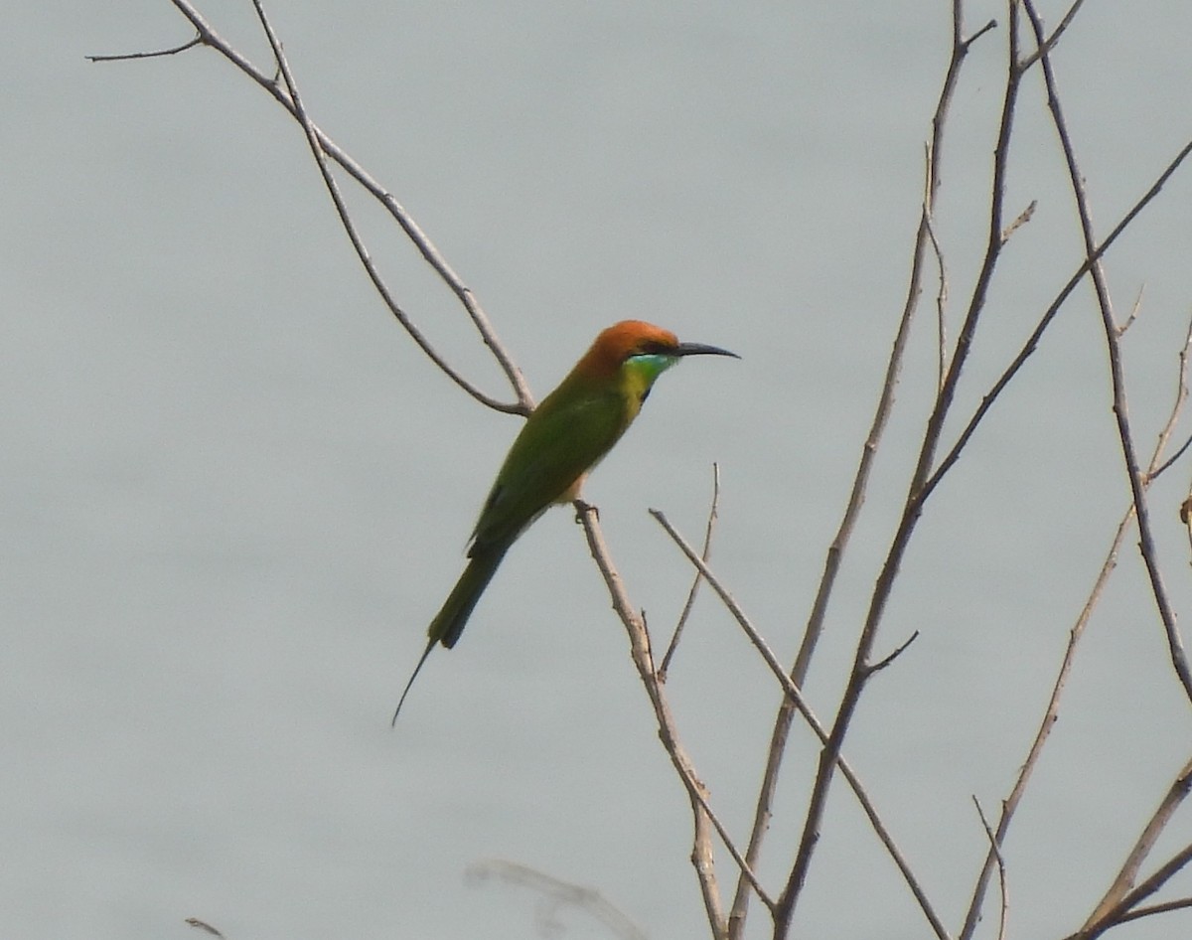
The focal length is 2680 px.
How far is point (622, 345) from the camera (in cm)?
128.9
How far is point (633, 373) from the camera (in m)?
1.29
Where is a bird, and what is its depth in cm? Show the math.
Position in the image: (556, 456)
Endpoints: (395, 720), (654, 327)
Span in pixels = √((654 - 395)² + (720 - 327)²) = 471 px
Real span ≈ 22.0 cm
Depth = focal length × real span / span in pixels = 2680 × 22.0 / 471 = 125.2 cm
